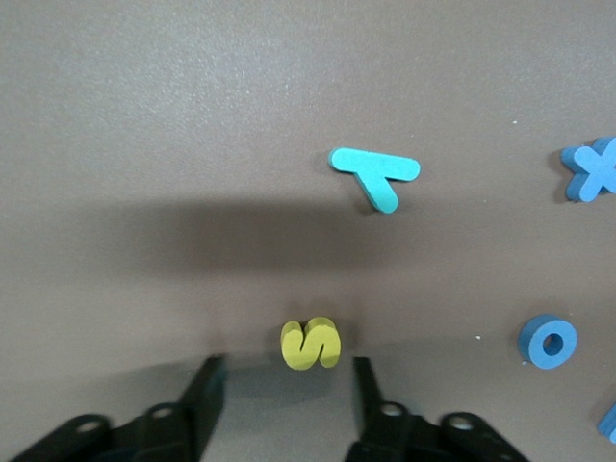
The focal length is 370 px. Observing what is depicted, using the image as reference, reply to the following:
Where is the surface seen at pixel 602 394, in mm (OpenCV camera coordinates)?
(149, 81, 189)

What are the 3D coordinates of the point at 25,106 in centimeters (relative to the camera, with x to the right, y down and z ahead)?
(-9.6, -4.3, 12.4)

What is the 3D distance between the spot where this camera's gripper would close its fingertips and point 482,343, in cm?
9.1

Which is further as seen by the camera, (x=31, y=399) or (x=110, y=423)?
(x=31, y=399)

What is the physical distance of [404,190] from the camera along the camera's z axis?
15.1 cm

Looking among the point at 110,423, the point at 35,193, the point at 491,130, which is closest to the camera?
the point at 110,423

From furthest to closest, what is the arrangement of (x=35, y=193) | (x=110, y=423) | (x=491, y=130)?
(x=491, y=130)
(x=35, y=193)
(x=110, y=423)

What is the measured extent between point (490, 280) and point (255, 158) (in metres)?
0.12

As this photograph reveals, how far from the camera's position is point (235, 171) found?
139 millimetres

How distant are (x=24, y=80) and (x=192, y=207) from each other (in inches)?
2.65

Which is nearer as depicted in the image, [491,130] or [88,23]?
[88,23]

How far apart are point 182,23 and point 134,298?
0.10 m

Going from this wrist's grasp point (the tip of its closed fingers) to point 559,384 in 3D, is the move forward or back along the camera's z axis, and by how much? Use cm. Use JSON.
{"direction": "forward", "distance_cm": 1.9}

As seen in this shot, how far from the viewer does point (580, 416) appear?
0.19 m

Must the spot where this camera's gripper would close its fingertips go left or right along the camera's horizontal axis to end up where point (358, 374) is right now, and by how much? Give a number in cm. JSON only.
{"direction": "right", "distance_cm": 2.8}

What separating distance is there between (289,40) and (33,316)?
0.14 meters

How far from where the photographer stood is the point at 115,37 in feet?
0.41

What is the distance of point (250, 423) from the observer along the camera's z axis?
0.16 m

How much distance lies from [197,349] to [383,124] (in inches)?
4.56

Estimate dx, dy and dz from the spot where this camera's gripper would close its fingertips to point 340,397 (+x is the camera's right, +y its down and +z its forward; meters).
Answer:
(0.023, 0.010, 0.001)

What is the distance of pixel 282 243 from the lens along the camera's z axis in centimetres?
14.8

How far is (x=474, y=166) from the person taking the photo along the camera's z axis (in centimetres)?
15.4

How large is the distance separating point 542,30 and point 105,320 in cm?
20.6

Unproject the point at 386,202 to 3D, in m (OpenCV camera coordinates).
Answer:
(0.029, -0.013, 0.144)

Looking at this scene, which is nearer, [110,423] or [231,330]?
[110,423]

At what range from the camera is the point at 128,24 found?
124mm

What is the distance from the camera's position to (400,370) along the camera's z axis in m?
0.17
